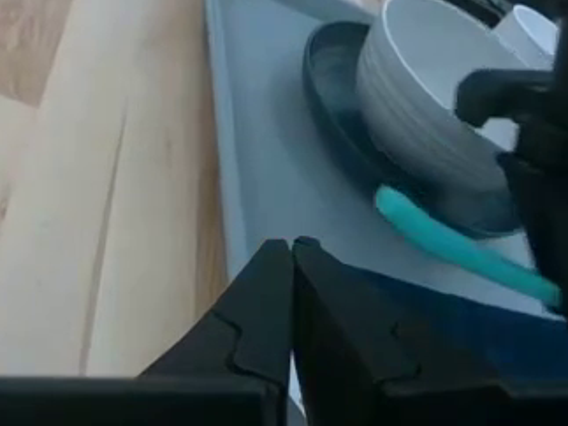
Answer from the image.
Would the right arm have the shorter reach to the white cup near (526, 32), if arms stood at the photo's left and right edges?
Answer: Yes
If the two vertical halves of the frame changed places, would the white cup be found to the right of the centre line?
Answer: No
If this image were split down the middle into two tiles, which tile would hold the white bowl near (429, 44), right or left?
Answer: Right
